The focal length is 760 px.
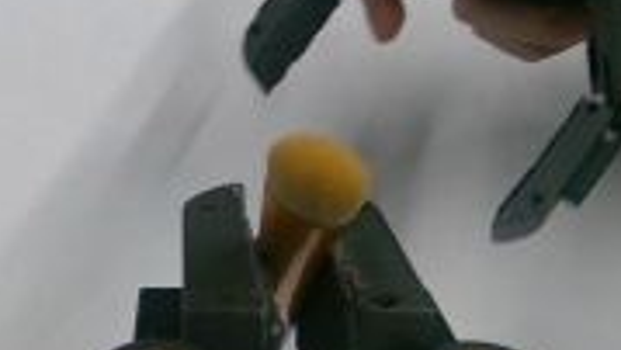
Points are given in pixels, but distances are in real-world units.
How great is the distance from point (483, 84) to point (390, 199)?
10.8 centimetres

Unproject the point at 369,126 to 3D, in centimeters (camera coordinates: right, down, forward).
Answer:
(2.6, -2.2, 36.0)

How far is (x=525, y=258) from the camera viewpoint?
12.96 inches

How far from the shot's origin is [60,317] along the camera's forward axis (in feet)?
0.817

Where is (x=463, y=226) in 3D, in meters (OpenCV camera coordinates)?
(0.064, 0.023, 0.332)

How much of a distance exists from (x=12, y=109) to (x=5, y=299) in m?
0.096

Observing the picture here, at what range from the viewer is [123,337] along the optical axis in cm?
25.0

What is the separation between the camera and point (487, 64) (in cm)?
41.9

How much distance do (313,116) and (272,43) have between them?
0.398ft

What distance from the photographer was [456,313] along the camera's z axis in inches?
11.73

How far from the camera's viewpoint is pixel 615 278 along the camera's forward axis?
33.5 centimetres

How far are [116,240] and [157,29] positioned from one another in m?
0.133

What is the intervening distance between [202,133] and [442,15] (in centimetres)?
17.9

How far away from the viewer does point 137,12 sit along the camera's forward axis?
14.66 inches

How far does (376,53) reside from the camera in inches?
15.76

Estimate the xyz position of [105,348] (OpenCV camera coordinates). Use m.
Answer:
(-0.069, 0.059, 0.246)

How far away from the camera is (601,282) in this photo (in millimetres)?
332
